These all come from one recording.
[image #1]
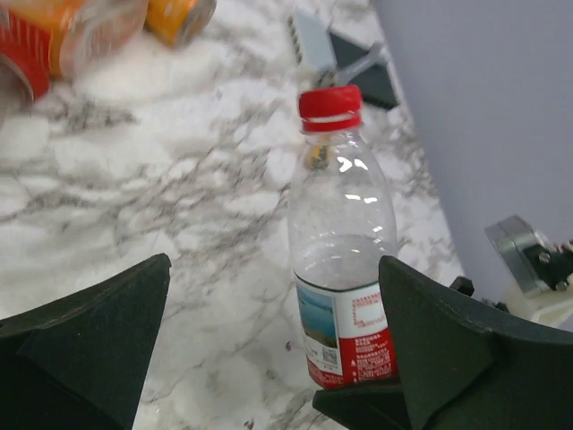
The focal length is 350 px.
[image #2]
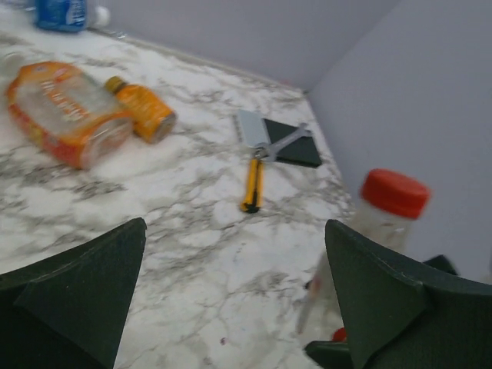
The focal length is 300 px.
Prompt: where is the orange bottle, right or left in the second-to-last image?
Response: Left.

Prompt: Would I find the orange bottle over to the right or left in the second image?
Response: Left.

